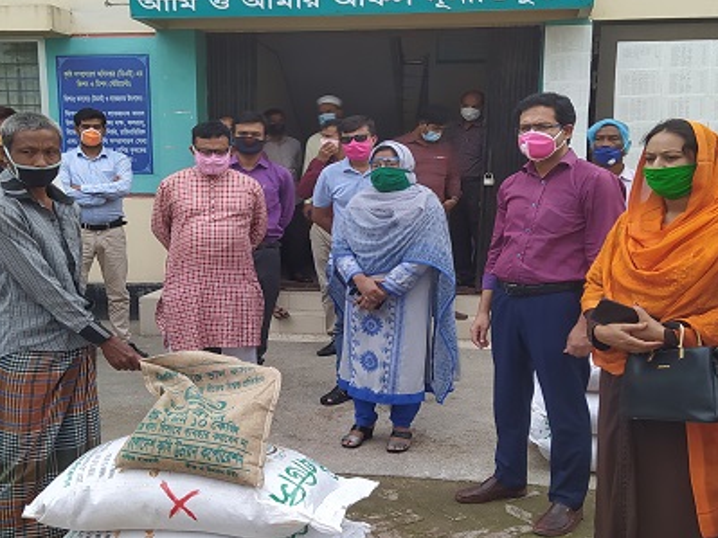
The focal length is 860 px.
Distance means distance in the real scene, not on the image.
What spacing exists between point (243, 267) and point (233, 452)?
201 centimetres

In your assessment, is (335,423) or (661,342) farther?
(335,423)

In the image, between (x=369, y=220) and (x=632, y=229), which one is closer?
(x=632, y=229)

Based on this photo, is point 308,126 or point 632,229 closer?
point 632,229

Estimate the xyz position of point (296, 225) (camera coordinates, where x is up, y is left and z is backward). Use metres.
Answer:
(0.40, 0.58, -7.93)

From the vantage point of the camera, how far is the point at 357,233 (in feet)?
14.5

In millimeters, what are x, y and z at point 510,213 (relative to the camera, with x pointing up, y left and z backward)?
(238, -645, -3707)

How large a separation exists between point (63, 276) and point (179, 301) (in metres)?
1.44

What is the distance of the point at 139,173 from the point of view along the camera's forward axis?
24.6ft

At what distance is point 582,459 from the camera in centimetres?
358

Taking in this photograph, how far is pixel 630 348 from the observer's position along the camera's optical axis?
101 inches

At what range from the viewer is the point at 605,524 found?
2864 millimetres

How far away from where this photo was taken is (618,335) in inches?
102

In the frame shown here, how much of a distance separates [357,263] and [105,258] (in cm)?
272

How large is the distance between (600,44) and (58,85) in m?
4.59

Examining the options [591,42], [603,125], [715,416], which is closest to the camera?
[715,416]

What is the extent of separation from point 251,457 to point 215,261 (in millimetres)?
1955

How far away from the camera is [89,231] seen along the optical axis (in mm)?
6291

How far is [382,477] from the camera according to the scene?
4.17m

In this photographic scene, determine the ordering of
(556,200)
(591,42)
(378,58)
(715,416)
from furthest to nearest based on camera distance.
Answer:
(378,58), (591,42), (556,200), (715,416)

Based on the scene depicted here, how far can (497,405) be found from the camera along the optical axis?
385 centimetres

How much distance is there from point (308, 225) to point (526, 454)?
4301 mm

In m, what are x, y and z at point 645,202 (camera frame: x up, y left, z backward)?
(0.21, -0.91, -2.79)
